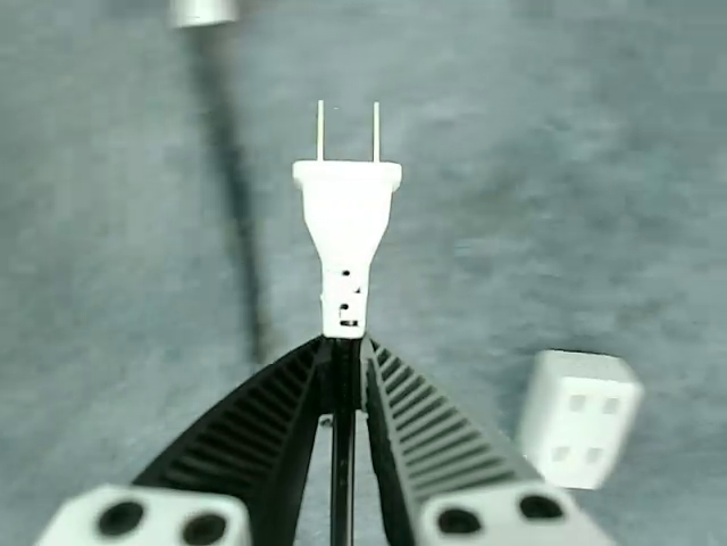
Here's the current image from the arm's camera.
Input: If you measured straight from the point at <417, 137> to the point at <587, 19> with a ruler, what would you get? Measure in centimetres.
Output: 5.1 centimetres.
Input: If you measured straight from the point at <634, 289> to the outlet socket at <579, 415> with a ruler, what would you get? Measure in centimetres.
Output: 5.0 centimetres.
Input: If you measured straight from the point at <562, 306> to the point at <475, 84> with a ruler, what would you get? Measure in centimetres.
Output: 7.8 centimetres.
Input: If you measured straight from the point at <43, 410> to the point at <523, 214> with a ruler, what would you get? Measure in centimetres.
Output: 19.3 centimetres.
